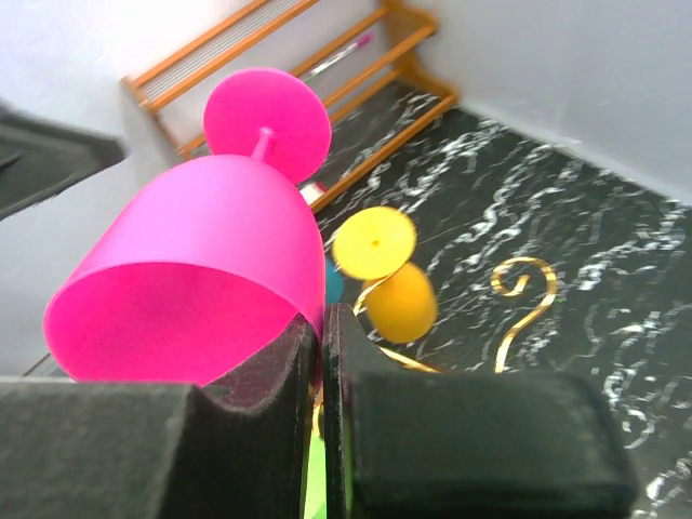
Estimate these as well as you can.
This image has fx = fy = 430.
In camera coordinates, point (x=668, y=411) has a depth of 49.0 centimeters.
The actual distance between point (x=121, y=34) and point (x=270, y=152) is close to 50.7 centimeters.
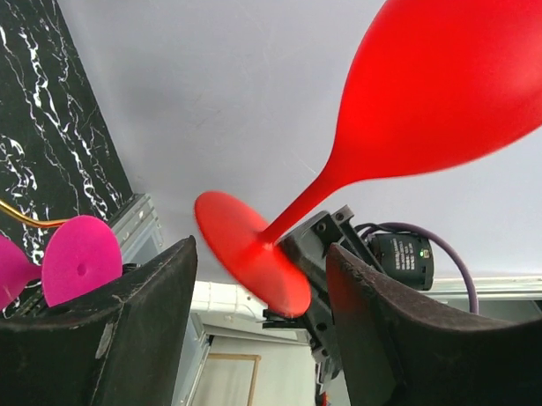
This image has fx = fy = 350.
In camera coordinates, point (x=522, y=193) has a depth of 69.0 centimeters.
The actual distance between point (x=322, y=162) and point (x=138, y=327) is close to 64.9 centimeters.
